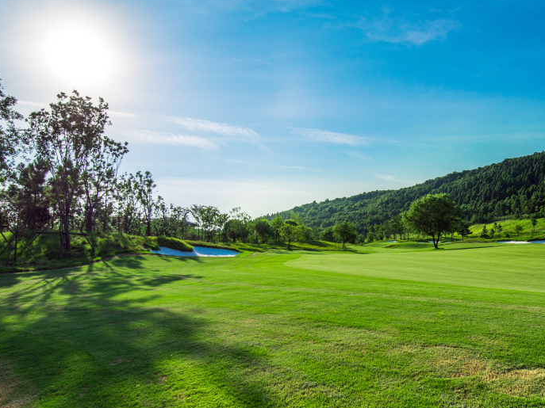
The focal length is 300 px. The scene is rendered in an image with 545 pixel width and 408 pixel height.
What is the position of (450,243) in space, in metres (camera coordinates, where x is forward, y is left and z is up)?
(65.82, -43.46, -9.85)

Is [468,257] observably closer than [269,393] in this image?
No

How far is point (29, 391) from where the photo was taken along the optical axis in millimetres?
4214

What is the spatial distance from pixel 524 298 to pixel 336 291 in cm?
528

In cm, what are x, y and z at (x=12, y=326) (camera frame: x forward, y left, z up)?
(749, 576, -283)

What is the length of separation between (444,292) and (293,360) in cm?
653

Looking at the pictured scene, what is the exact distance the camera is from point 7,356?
18.0ft

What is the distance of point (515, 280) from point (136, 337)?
14.8 meters

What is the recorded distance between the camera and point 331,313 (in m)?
6.77

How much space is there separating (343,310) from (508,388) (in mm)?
4020

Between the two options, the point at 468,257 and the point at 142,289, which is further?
the point at 468,257

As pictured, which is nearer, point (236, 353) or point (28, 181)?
point (236, 353)

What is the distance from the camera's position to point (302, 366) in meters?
4.15

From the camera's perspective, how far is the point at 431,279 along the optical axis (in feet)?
43.8

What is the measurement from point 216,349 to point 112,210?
77.4m

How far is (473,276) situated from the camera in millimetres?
13611

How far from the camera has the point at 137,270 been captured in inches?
836

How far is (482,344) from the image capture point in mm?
4291

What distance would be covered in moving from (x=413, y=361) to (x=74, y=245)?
35.7 meters

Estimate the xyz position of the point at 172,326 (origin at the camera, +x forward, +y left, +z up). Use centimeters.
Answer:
(658, 205, -268)

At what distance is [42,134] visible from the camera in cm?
3448

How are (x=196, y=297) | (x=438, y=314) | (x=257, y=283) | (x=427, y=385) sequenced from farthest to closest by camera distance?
(x=257, y=283) > (x=196, y=297) > (x=438, y=314) > (x=427, y=385)

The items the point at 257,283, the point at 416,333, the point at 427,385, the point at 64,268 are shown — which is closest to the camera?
the point at 427,385
